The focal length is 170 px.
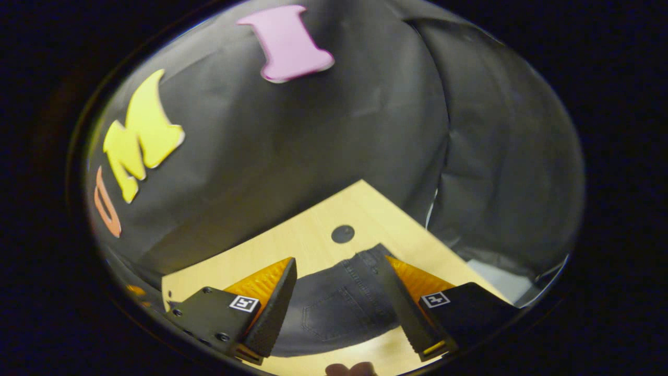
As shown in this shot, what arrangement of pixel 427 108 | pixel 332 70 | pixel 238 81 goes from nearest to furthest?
pixel 238 81, pixel 332 70, pixel 427 108

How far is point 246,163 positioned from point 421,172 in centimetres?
56.6

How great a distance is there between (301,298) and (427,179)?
0.64 m

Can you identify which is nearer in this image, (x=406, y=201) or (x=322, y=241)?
(x=322, y=241)

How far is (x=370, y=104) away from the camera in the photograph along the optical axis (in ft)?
1.26

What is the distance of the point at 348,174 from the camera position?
48.8 centimetres

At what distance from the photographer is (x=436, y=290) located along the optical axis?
0.237ft

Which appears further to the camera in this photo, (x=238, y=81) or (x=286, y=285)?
(x=238, y=81)

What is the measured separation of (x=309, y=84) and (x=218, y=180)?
33.2cm

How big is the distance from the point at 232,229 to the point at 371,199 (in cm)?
42.0

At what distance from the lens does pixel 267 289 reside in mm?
87

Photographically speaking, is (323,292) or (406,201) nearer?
(323,292)

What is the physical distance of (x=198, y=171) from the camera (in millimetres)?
292

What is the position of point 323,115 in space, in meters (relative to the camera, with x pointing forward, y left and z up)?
(0.359, 0.028, 0.208)

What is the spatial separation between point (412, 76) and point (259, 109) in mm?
454

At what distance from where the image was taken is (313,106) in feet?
1.10

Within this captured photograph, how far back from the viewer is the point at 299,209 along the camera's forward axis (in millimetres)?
490

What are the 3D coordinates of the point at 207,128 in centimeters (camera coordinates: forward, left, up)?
(25.8, 27.9, 15.8)

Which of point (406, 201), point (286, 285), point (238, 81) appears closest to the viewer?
point (286, 285)

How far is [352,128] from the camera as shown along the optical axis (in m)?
0.41

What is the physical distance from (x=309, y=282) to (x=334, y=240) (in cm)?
12.5

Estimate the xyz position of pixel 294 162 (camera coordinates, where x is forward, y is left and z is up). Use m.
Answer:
(0.398, 0.101, 0.084)

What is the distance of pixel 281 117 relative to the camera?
0.32 metres
